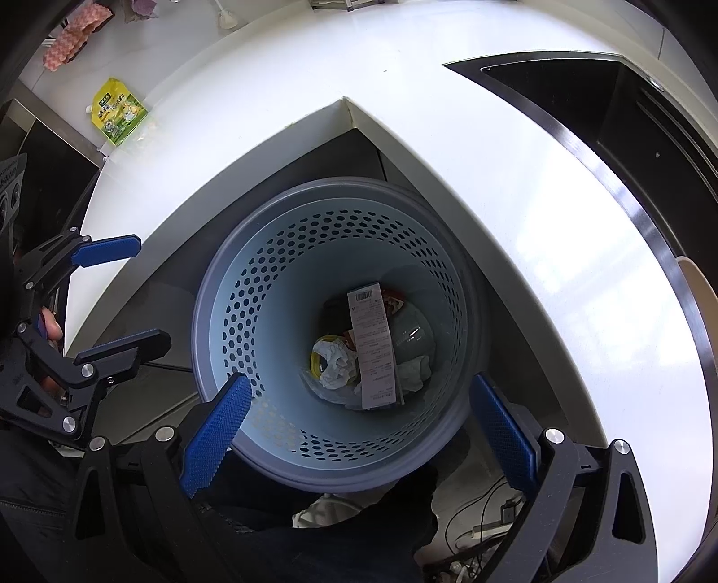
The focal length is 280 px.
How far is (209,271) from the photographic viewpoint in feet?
0.797

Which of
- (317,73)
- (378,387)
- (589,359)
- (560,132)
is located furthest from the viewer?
(378,387)

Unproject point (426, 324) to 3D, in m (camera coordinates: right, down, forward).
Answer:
(0.097, 0.030, 0.404)

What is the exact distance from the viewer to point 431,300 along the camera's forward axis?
1.126 ft

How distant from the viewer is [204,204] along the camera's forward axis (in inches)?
7.99

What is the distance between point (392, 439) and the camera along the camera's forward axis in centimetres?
22.3

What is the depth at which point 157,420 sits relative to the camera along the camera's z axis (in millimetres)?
641

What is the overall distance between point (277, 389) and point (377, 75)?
13.70 inches

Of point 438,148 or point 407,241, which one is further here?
point 407,241

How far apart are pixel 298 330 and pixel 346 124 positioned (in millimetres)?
285

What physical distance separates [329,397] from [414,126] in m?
0.324

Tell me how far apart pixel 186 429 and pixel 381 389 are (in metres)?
0.297

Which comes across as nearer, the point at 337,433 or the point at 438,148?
the point at 438,148

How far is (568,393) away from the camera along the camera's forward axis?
102 millimetres

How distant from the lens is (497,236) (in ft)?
0.379

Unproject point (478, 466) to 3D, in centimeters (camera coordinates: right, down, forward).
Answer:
(37.1, 51.1, 70.7)

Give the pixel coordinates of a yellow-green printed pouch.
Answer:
[119, 112]

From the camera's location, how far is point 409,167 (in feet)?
0.535
